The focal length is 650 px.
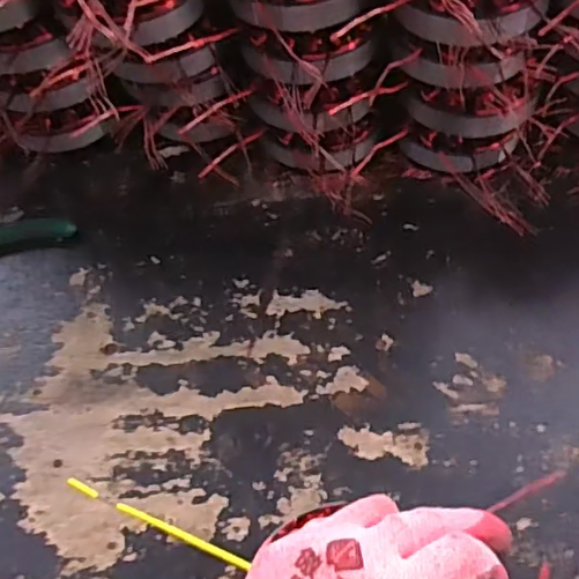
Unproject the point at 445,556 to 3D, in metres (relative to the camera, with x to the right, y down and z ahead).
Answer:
(0.057, 0.097, 0.234)

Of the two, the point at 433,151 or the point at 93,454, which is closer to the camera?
the point at 93,454

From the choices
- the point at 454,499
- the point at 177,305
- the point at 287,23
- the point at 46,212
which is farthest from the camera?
the point at 46,212

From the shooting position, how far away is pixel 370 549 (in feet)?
0.771

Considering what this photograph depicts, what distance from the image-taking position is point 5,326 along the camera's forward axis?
398 mm

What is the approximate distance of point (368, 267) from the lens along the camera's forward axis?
391mm

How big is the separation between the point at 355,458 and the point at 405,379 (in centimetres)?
5.1

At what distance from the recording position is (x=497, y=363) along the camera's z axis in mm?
352

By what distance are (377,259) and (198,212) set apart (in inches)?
4.79

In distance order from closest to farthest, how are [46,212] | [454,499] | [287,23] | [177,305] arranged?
[454,499] < [287,23] < [177,305] < [46,212]

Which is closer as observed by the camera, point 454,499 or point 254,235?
point 454,499

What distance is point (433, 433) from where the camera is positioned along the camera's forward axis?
0.336 metres

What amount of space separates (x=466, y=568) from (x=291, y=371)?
0.506 feet

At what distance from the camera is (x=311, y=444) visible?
34.2 centimetres

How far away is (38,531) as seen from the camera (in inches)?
13.17

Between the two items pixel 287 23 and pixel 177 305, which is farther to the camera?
pixel 177 305

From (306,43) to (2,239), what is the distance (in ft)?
0.749

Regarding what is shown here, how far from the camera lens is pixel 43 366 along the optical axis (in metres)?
0.382

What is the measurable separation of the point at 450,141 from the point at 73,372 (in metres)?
0.264

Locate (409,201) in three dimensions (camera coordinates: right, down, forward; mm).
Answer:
(79, -57, 414)

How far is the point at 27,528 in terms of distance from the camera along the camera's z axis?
335mm

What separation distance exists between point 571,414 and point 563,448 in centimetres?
2.0

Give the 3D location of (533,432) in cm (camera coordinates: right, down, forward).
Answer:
(12.8, 7.5, 33.0)
